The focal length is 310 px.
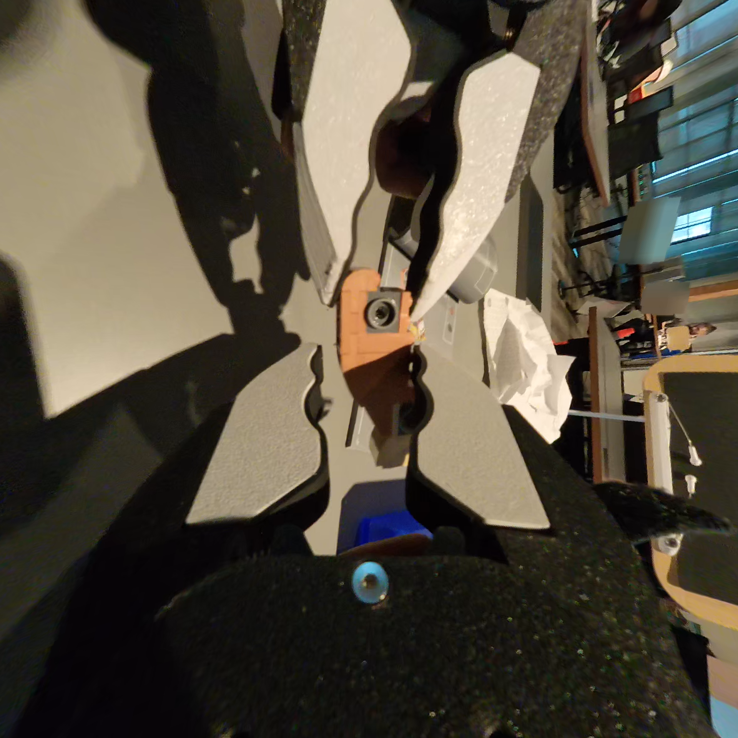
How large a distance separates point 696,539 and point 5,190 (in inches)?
26.71

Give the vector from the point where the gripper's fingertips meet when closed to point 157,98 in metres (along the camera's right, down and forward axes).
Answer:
(-0.109, -0.130, 0.015)

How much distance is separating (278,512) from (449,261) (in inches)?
3.95

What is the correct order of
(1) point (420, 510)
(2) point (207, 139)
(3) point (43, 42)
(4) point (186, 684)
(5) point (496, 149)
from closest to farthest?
(4) point (186, 684) < (1) point (420, 510) < (5) point (496, 149) < (3) point (43, 42) < (2) point (207, 139)

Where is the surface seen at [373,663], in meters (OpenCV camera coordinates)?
(0.001, 0.040, 0.042)

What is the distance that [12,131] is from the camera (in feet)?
0.40

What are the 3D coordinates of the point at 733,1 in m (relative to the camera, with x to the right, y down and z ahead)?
(4.995, -5.042, 4.247)

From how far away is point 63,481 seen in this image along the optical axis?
12.7 cm

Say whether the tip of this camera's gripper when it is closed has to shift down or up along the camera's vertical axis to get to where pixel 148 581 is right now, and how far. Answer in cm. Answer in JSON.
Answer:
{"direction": "down", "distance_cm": 4.6}

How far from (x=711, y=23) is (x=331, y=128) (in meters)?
8.19

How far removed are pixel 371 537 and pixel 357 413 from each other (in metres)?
0.09

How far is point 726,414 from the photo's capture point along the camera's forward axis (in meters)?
0.42

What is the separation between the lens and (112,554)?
2.20 inches

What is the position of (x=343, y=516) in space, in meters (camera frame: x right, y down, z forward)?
(-0.018, 0.108, 0.227)

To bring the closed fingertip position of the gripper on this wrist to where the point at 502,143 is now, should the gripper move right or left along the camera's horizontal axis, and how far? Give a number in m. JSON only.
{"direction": "right", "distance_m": 0.047}

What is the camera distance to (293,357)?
11.3 centimetres

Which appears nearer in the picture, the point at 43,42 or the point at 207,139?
the point at 43,42

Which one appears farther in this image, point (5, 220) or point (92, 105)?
point (92, 105)

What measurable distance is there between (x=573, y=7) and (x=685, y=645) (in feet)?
8.66

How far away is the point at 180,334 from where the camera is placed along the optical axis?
0.16 meters

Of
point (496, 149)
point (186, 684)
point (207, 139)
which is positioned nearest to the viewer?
point (186, 684)

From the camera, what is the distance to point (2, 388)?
11.7 centimetres

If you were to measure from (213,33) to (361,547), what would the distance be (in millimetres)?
283

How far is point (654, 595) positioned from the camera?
52 mm

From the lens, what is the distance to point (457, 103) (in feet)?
0.33

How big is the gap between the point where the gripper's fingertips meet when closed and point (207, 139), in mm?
155

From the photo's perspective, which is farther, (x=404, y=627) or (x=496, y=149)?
(x=496, y=149)
